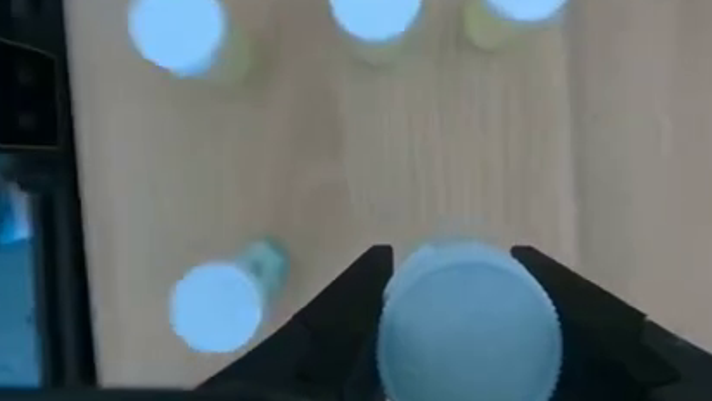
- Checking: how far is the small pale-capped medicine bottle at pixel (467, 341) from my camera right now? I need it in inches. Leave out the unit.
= 3.0
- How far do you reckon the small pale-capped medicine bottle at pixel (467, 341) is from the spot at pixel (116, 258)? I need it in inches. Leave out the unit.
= 7.4
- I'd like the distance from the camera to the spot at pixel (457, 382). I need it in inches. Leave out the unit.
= 3.0
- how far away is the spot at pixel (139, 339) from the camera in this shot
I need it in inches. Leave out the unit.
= 9.1
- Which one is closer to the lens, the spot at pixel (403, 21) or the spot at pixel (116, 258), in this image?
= spot at pixel (403, 21)
